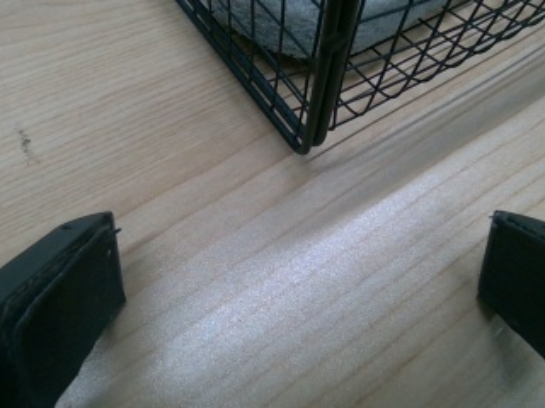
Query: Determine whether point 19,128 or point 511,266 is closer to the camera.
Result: Point 511,266
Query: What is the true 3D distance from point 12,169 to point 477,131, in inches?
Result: 5.9 inches
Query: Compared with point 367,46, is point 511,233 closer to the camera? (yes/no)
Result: Yes
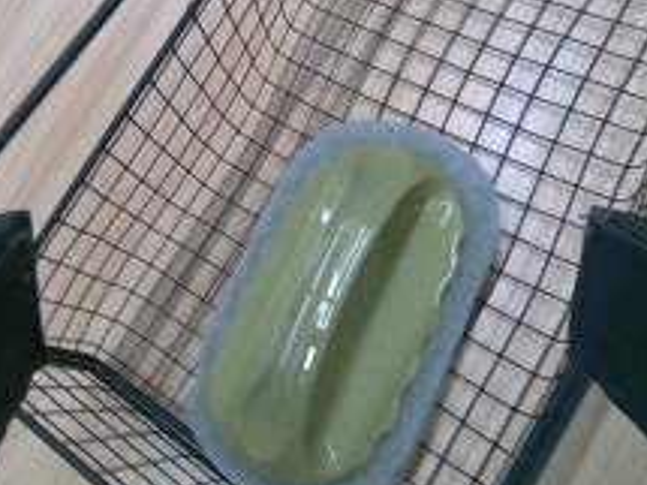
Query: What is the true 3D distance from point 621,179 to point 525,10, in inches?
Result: 3.0 inches
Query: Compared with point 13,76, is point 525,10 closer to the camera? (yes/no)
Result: Yes
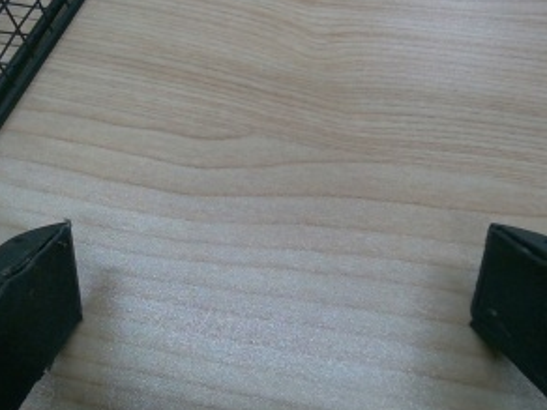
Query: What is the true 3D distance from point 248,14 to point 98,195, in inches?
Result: 3.3 inches
